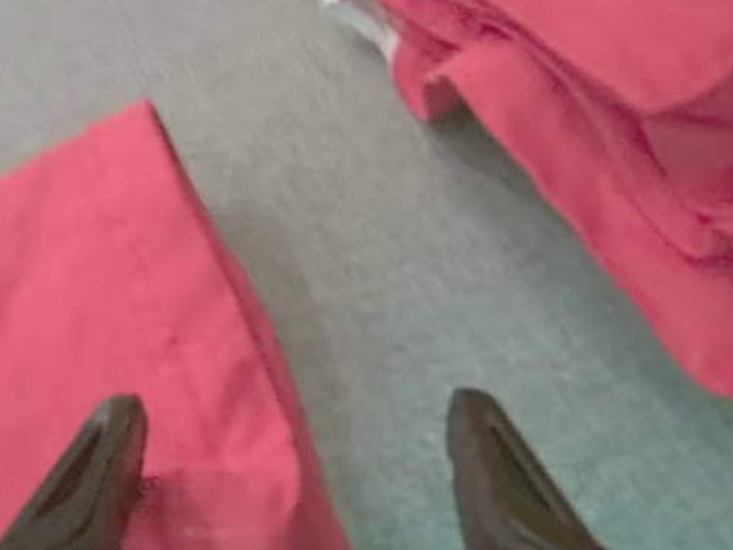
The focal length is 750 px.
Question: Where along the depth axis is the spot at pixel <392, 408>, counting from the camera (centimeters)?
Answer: 12.7 cm

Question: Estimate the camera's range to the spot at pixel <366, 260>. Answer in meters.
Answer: 0.147 m

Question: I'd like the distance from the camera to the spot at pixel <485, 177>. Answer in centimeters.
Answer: 15.8 cm

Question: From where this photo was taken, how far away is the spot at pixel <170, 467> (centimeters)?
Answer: 10.6 cm

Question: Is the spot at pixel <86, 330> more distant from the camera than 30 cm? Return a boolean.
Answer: false

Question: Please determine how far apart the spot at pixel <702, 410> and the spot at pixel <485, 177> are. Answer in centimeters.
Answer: 6.2 cm

